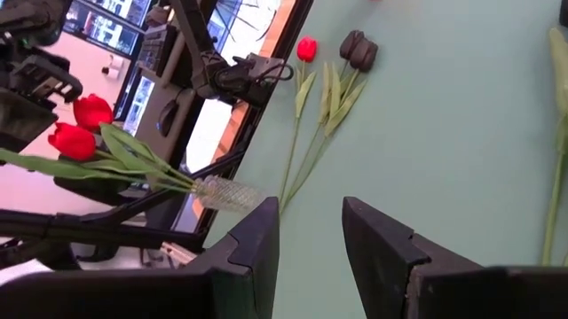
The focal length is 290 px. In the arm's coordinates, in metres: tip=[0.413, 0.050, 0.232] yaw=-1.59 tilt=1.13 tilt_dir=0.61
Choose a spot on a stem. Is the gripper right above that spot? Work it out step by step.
Stem: pixel (553, 208)
Spot straight below the gripper: (518, 258)
Error right in the picture ≈ 0.034 m
Error up in the picture ≈ 0.036 m
Picture right, in the arm's axes = (cos(yaw), sin(yaw)) = (cos(-1.59), sin(-1.59)) = (-0.019, -1.000)
Picture up, in the arm's axes = (-sin(yaw), cos(yaw)) = (1.000, -0.019)
Move = error right · picture right + error up · picture up = 0.034 · (-0.019, -1.000) + 0.036 · (1.000, -0.019) = (0.035, -0.035) m
New position = tip + move = (0.413, 0.050) + (0.035, -0.035) = (0.448, 0.015) m
Distance to move = √(0.035² + (-0.035)²) = 0.049 m
Lined up (within 0.02 m)? 0.049 ≥ 0.02, so no
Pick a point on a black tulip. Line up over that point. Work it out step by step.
Black tulip: pixel (356, 35)
Spot straight below the gripper: (518, 258)
Error right in the picture ≈ -0.100 m
Error up in the picture ≈ 0.329 m
Picture right, in the arm's axes = (cos(yaw), sin(yaw)) = (cos(-1.59), sin(-1.59)) = (-0.019, -1.000)
Picture up, in the arm's axes = (-sin(yaw), cos(yaw)) = (1.000, -0.019)
Move = error right · picture right + error up · picture up = -0.100 · (-0.019, -1.000) + 0.329 · (1.000, -0.019) = (0.331, 0.094) m
New position = tip + move = (0.413, 0.050) + (0.331, 0.094) = (0.744, 0.144) m
Distance to move = √(0.331² + 0.094²) = 0.344 m
Lined up to begin with (within 0.02 m)? 0.344 ≥ 0.02, so no
